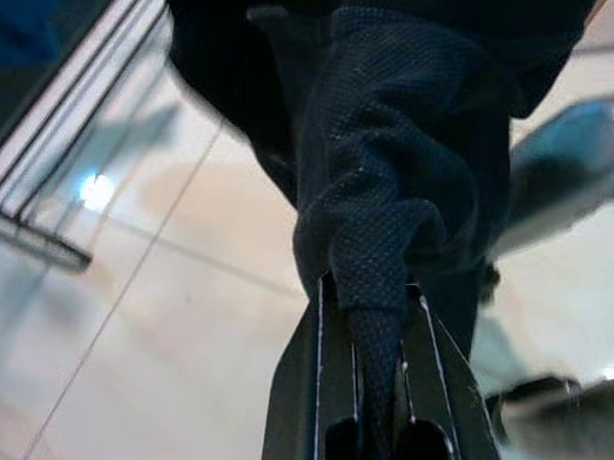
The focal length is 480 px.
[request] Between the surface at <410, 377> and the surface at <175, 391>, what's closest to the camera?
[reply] The nearer one is the surface at <410, 377>.
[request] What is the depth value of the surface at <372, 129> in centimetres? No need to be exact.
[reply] About 11 cm.
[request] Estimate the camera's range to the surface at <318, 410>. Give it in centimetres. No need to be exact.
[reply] Roughly 7 cm.
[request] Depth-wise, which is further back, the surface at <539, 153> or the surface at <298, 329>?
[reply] The surface at <539, 153> is further.
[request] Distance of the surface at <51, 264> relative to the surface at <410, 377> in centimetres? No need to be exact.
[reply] Just about 113 cm.
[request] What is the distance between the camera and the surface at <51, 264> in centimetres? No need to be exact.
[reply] Roughly 105 cm from the viewpoint.
